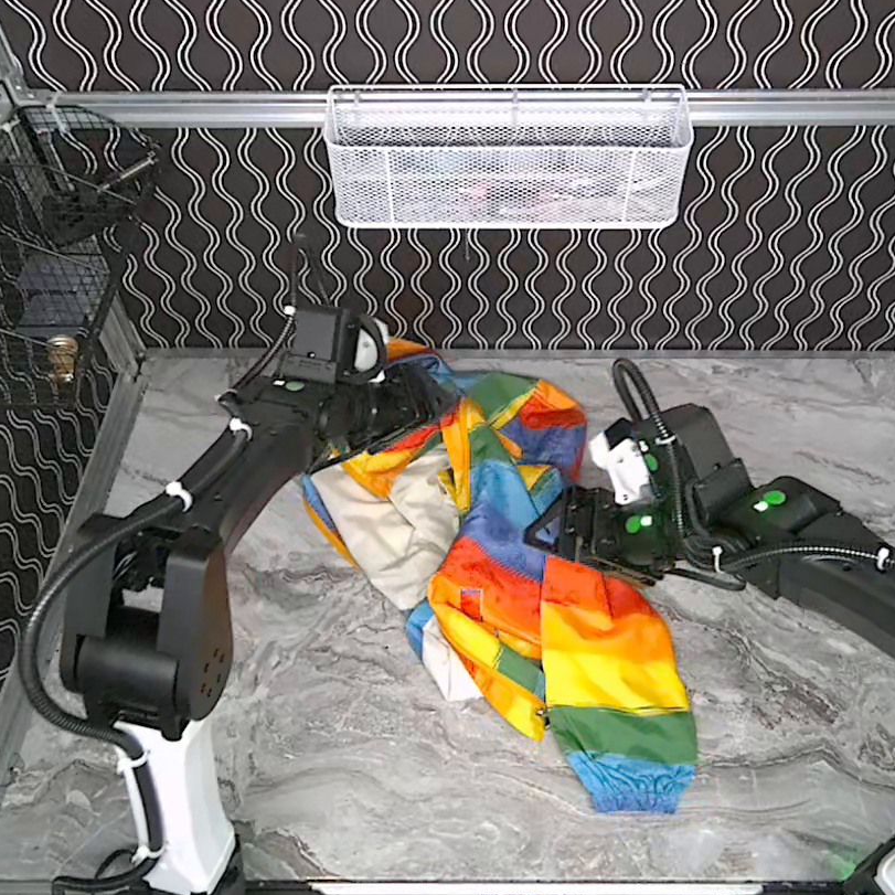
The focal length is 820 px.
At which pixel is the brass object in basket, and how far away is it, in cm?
(63, 347), 82.0 cm
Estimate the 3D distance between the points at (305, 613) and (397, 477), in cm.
19.8
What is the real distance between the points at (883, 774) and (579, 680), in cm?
32.2
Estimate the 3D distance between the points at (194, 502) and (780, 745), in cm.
66.1
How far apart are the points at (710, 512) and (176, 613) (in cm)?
39.2
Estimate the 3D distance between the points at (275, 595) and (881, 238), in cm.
91.5
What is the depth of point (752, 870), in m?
0.796
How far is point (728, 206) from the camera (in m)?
1.080
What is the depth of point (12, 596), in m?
0.972
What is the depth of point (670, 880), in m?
0.789
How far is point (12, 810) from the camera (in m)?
0.828
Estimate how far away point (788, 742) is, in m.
0.868
